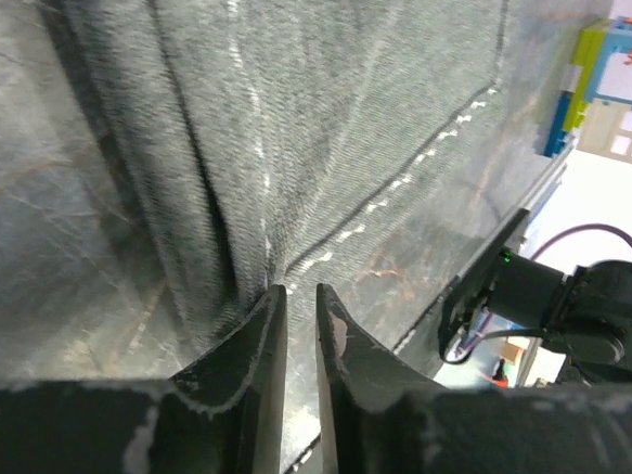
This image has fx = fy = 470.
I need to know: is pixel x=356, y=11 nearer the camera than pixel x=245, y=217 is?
no
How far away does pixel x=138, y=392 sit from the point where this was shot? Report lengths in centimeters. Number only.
3.3
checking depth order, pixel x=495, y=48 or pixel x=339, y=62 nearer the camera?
pixel x=339, y=62
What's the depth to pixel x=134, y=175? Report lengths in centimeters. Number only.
10.7
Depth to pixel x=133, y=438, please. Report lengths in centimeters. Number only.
3.1
